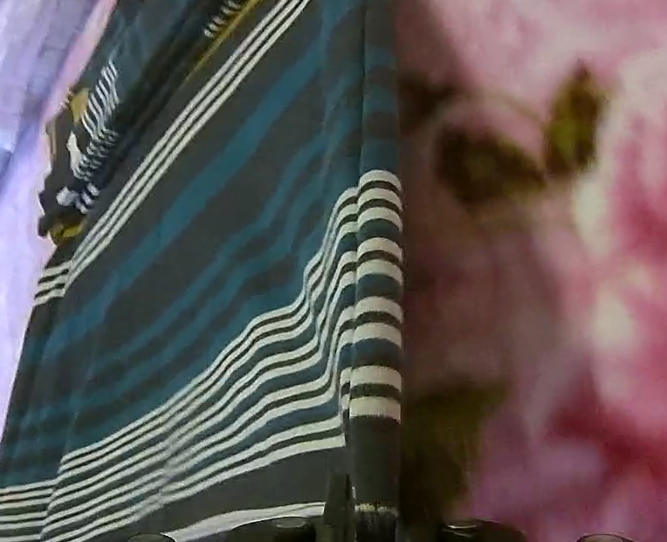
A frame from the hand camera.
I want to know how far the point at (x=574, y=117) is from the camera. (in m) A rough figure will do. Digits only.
0.19

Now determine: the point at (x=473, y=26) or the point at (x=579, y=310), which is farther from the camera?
point at (x=473, y=26)

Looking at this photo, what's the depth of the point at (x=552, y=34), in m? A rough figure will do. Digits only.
0.21

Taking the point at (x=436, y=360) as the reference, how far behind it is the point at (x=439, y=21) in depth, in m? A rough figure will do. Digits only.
0.04

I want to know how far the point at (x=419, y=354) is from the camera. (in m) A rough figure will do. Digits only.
0.22

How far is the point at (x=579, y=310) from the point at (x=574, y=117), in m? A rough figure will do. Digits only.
0.06

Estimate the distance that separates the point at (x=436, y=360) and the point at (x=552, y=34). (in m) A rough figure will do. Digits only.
0.12

